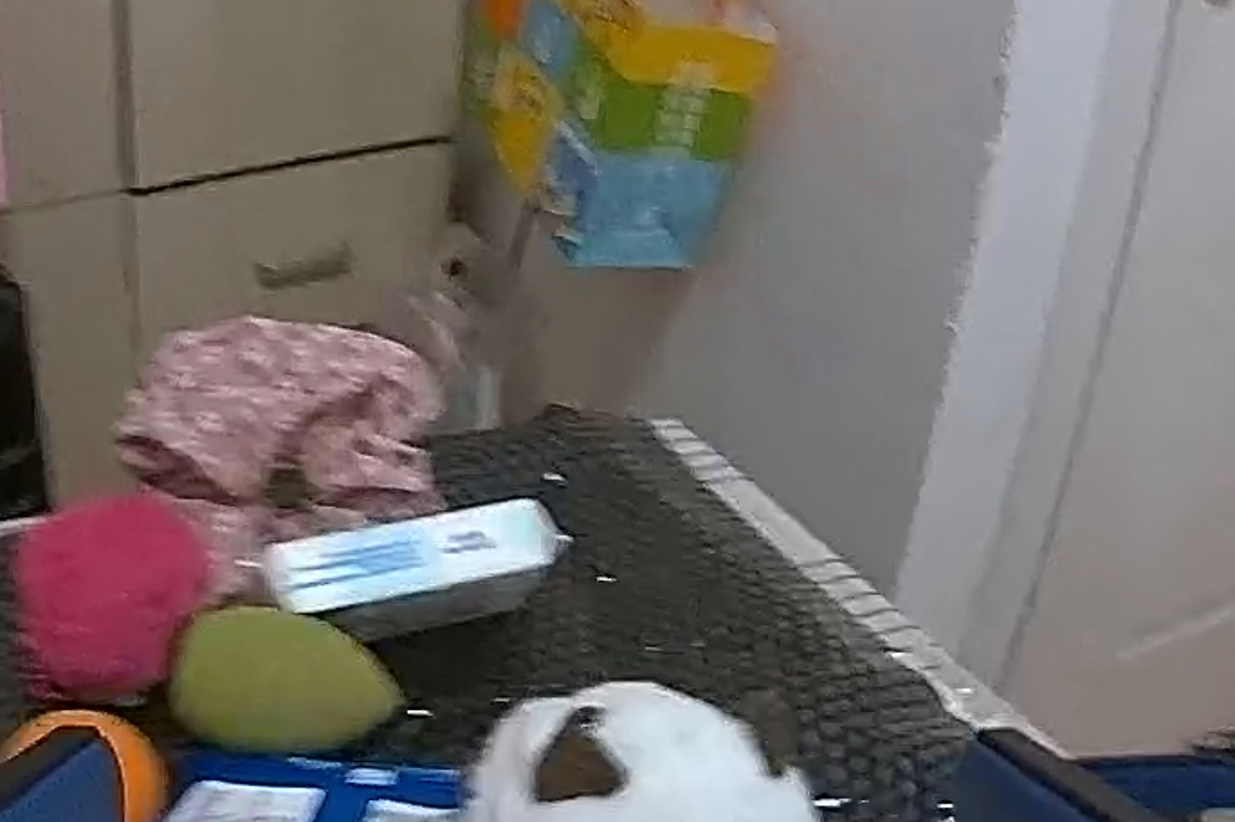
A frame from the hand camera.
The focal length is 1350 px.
Query: When the pink cloth at (x=294, y=424) is dragged toward the photo's centre, which side of it trails, left or right?
Result: Left.
Query: Turn this picture through a half turn: is the pink pompom then on the left or right of it?
Result: Right.
